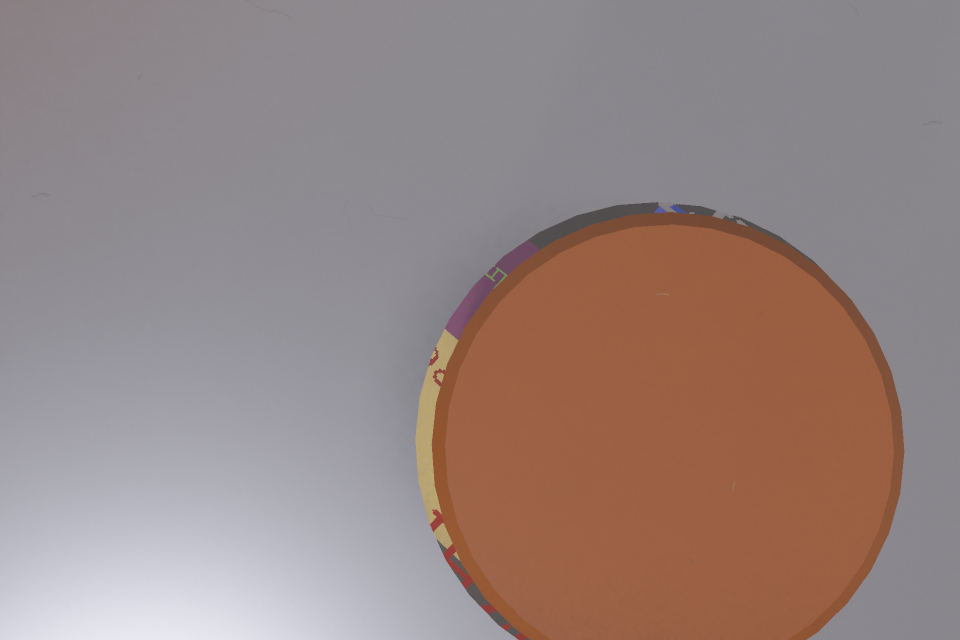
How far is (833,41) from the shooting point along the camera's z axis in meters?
0.399

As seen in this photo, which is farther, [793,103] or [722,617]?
[793,103]

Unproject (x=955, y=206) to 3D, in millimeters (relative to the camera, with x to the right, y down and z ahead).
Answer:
(103, -25, 398)

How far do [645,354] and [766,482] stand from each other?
0.084 feet

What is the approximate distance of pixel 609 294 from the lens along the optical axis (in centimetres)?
26.9

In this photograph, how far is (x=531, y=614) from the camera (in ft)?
0.879

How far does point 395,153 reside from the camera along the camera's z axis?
398 millimetres

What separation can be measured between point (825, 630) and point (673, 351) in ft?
0.490

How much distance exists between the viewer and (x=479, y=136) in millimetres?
399

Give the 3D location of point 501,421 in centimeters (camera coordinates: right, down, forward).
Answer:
(0.3, 1.5, 26.9)

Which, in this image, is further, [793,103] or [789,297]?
[793,103]

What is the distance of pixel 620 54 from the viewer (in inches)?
15.71

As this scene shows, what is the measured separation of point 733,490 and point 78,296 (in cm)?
18.2

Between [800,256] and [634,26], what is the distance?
140 mm

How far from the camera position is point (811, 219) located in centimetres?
39.8

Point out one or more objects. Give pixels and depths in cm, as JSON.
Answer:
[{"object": "jar", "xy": [659, 434], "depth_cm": 26.9}]

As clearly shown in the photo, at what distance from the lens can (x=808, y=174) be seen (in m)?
0.398
